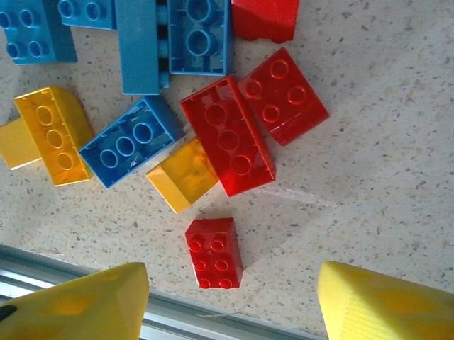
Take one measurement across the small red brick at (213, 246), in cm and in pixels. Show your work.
True span ≈ 5.0 cm
Edge pixels: (208, 218), (220, 287)
Span in the image = √((220 − 208)² + (287 − 218)²) = 70 px
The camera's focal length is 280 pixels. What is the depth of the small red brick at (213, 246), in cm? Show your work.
Depth = focal length × true span / span in the image = 280 × 5.0 / 70 = 20.0 cm
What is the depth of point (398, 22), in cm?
14.0
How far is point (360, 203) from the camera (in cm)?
17.9
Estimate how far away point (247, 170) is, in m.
0.16
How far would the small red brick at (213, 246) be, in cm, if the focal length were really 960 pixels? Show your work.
Depth = focal length × true span / span in the image = 960 × 5.0 / 70 = 68.6 cm
